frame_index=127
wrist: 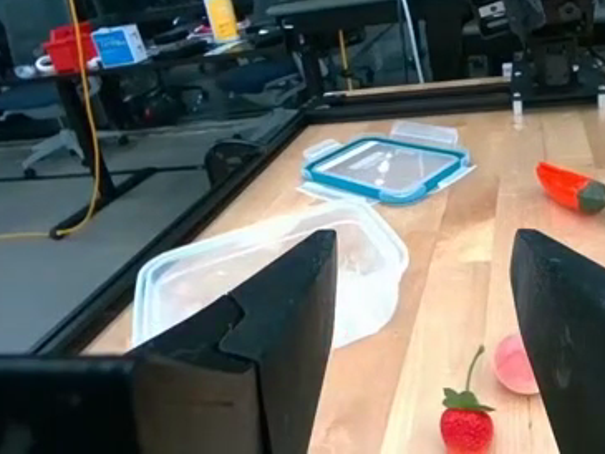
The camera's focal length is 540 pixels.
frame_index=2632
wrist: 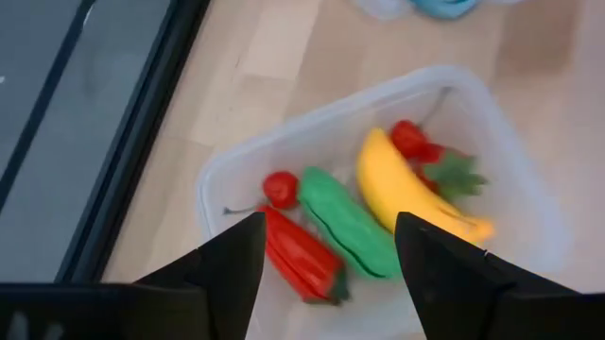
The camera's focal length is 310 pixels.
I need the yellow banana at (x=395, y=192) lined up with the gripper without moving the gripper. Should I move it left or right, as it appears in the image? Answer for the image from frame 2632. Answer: left
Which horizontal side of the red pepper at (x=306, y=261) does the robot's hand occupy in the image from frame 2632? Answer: right
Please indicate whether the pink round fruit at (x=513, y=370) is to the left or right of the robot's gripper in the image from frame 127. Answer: right
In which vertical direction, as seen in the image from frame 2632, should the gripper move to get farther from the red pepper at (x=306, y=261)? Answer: up
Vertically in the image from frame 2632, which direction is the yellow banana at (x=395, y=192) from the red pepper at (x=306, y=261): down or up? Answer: up
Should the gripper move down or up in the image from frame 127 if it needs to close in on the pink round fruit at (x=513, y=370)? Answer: down
